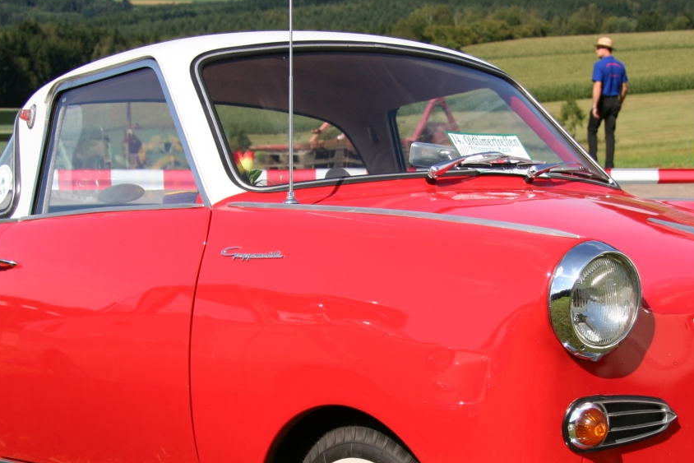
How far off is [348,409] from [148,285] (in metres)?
0.78

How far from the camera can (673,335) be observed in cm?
232

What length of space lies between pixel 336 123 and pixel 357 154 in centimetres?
15

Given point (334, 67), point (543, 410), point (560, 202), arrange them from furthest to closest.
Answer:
point (334, 67), point (560, 202), point (543, 410)

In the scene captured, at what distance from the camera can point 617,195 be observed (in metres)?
3.49

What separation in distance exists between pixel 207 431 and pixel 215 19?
196ft

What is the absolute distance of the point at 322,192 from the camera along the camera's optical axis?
3335 millimetres

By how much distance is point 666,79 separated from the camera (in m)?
46.8

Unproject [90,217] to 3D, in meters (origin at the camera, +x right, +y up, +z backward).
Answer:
(-0.79, 0.04, -3.49)

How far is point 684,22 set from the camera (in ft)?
229

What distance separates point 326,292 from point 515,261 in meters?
0.51

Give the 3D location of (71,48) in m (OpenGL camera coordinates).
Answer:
(-11.36, 7.53, -47.43)

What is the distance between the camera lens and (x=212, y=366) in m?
2.84

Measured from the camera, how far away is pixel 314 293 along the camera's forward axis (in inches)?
103

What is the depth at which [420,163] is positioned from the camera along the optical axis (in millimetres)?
3605

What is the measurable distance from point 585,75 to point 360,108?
46.3m

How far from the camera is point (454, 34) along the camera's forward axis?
53.2 metres

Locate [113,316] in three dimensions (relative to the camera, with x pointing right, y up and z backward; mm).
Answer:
(-653, -239, -3154)

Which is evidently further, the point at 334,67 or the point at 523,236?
the point at 334,67

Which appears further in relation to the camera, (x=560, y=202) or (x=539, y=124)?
(x=539, y=124)

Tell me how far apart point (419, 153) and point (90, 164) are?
1090 mm

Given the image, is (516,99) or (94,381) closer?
(94,381)

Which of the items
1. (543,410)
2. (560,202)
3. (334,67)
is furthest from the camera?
(334,67)
